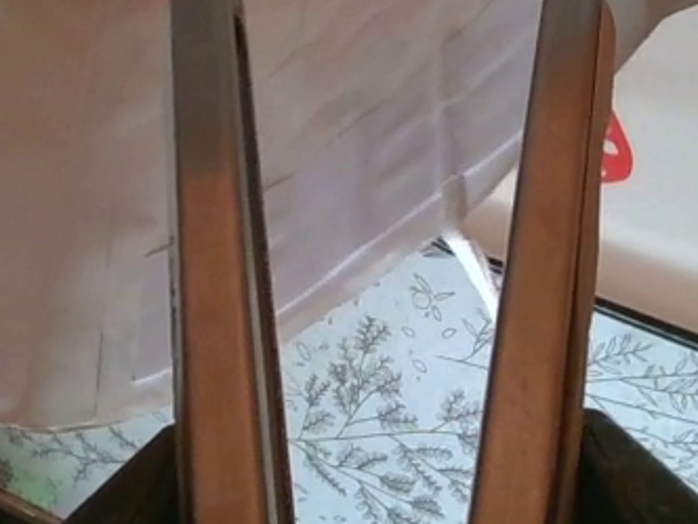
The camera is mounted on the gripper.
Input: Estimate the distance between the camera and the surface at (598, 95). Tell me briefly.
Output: Somewhere near 93mm.
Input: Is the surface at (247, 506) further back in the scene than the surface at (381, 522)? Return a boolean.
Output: false
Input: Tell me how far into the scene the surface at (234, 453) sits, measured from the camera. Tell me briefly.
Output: 79mm or so.
